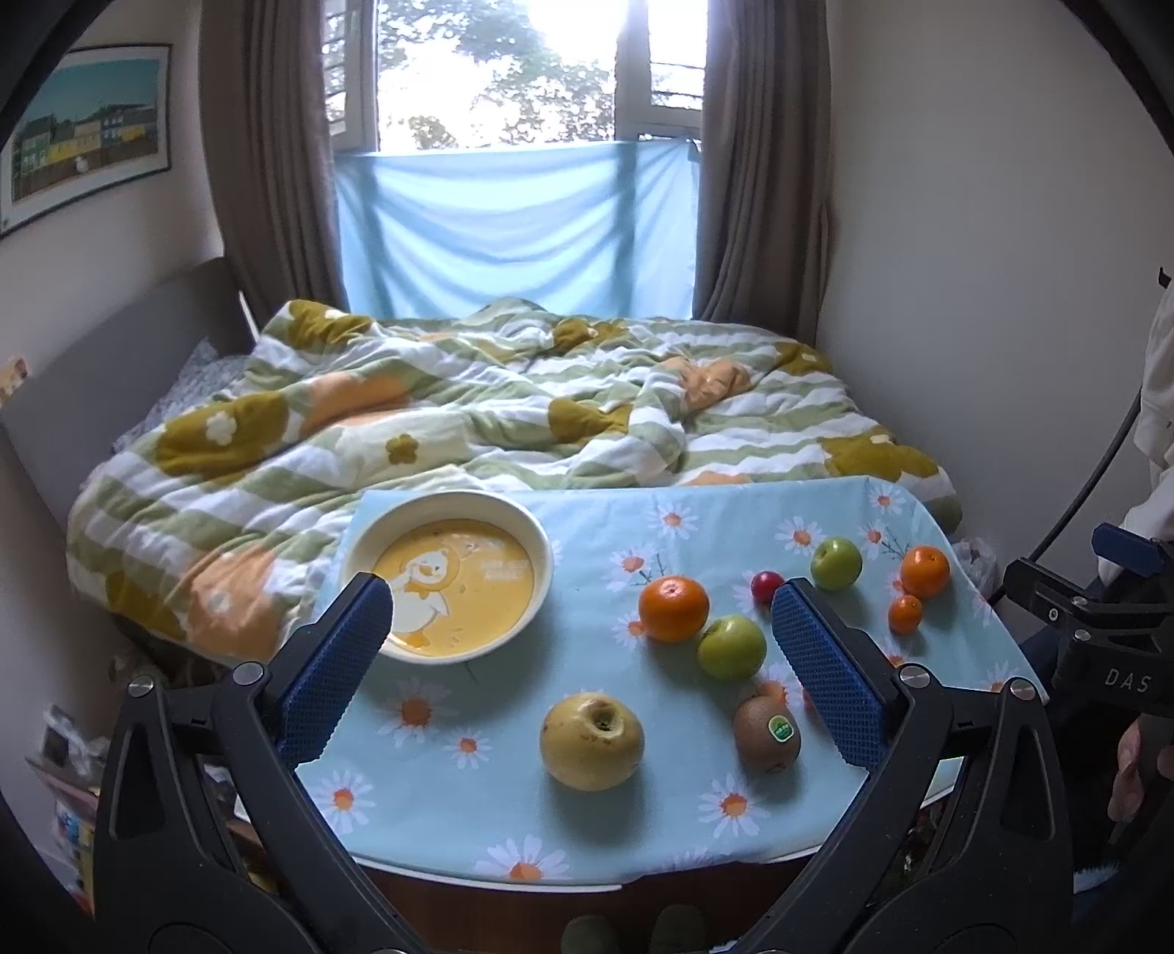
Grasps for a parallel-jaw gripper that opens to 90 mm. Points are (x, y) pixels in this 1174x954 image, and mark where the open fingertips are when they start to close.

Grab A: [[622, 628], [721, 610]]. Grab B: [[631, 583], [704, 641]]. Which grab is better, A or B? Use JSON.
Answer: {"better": "A", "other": "blocked"}

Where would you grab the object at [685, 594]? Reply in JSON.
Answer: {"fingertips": [[619, 618], [721, 611]]}

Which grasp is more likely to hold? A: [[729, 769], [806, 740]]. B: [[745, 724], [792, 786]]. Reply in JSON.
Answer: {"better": "A", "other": "finger_hits_object"}

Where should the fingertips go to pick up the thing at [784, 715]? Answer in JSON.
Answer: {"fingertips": [[749, 691], [786, 782]]}

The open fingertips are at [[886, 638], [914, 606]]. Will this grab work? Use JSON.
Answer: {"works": true}

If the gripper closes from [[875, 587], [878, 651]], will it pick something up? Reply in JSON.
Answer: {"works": false, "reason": "misses"}

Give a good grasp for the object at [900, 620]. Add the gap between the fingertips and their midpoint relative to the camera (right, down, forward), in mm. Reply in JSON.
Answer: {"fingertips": [[877, 592], [923, 649]], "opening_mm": 82, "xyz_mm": [308, 168, 339]}

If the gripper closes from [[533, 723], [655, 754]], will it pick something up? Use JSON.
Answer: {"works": true}

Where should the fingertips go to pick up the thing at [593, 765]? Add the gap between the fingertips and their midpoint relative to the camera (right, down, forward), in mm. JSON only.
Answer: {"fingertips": [[525, 741], [658, 746]], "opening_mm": 90, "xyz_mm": [5, 200, 257]}

